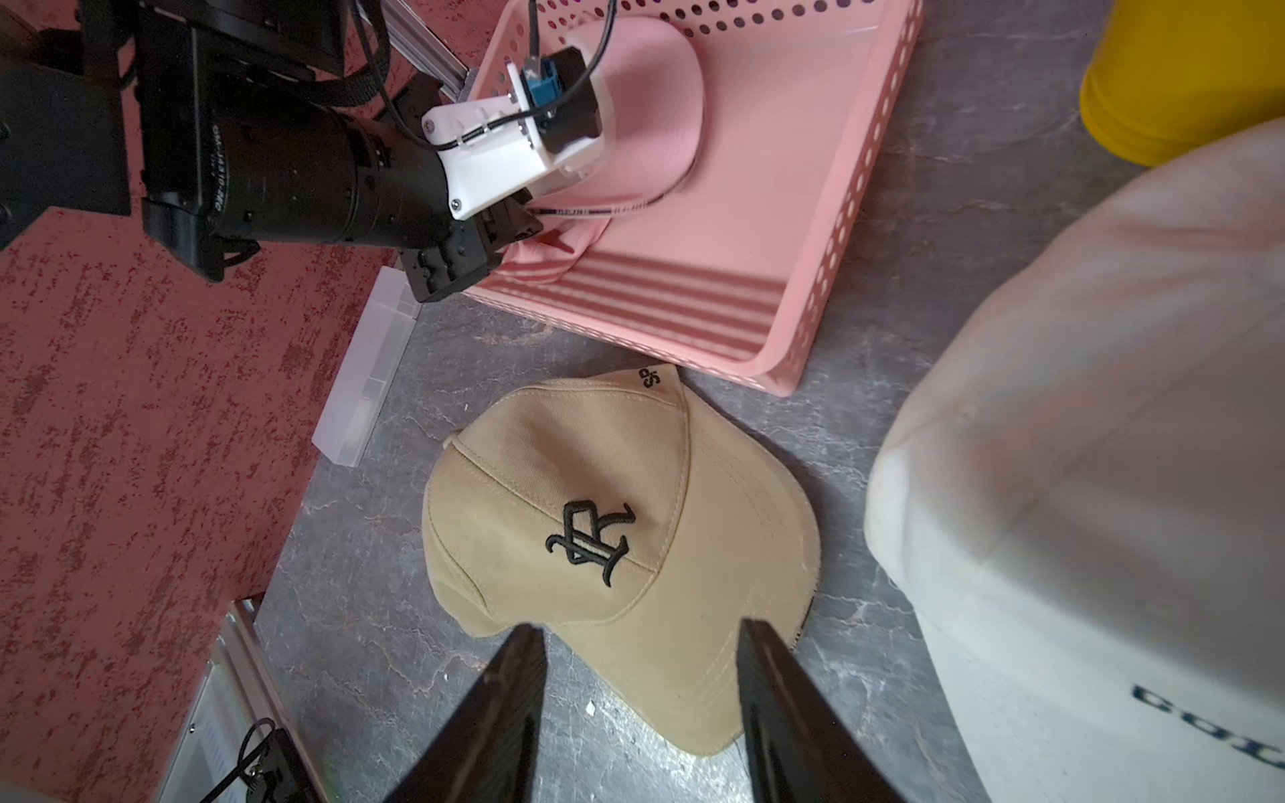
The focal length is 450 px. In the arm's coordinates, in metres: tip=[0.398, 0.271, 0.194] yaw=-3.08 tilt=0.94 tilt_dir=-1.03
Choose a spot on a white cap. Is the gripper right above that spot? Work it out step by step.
White cap: at (1079, 416)
Spot straight below the gripper: (804, 603)
Error right in the image ≈ 0.094 m
Error up in the image ≈ 0.051 m
Image right, in the arm's axes = (cos(yaw), sin(yaw)) = (cos(-3.08), sin(-3.08)) = (-0.998, -0.062)
Image up, in the arm's axes = (-sin(yaw), cos(yaw)) = (0.062, -0.998)
Move = error right × image right + error up × image up = 0.094 × (-0.998, -0.062) + 0.051 × (0.062, -0.998) = (-0.091, -0.057) m
New position = tip + move = (0.398, 0.271) + (-0.091, -0.057) = (0.307, 0.214) m
Distance to move = √((-0.091)² + (-0.057)²) = 0.107 m
Lined up (within 0.02 m)? 0.107 ≥ 0.02, so no
